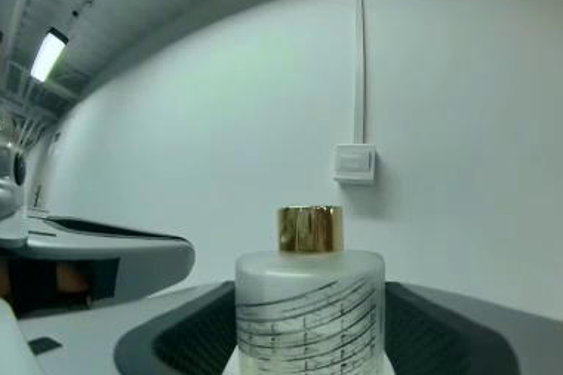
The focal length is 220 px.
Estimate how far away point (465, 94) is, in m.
0.484
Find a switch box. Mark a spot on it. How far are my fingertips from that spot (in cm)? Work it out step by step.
Where the fingertips would meet: pixel (294, 277), depth ≈ 10.7 cm
Switch box: pixel (350, 162), depth ≈ 49.1 cm
Forward = object depth - fingertip depth = 49.1 - 10.7 = 38.4 cm
Right of the fingertips ≈ 10.0 cm
Down from the fingertips ≈ -7.4 cm
Straight-line distance = √(forward² + right² + down²) = √(38.4² + 10.0² + (-7.4)²) = 40.4 cm
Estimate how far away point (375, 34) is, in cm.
63.7
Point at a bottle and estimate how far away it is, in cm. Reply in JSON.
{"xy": [310, 340], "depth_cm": 6.4}
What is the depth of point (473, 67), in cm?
49.6
